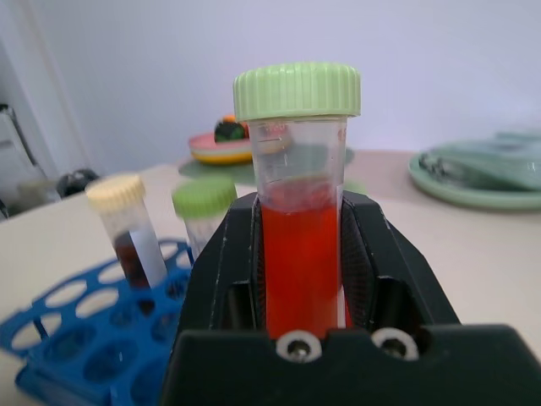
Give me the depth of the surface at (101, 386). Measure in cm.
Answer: 15.1 centimeters
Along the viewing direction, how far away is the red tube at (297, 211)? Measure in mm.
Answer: 84 millimeters
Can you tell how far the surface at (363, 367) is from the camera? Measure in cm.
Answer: 5.2 centimeters
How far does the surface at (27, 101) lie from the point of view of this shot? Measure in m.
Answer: 1.108 meters
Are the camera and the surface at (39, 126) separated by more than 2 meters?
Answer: No
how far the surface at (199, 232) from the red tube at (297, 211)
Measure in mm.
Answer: 93 millimeters
